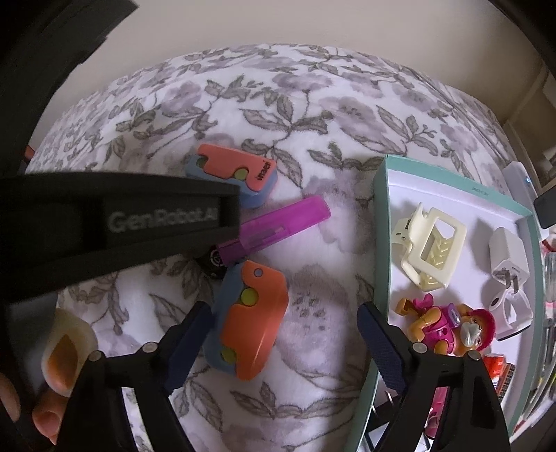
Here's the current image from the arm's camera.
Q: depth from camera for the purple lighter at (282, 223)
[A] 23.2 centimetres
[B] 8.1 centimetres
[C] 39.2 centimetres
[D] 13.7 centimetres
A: [D] 13.7 centimetres
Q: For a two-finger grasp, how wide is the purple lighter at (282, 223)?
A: 1.9 centimetres
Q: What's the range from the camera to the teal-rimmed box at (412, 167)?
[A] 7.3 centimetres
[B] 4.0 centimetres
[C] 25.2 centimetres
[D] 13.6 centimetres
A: [D] 13.6 centimetres
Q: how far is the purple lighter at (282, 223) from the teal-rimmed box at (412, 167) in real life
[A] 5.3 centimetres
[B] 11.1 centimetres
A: [B] 11.1 centimetres
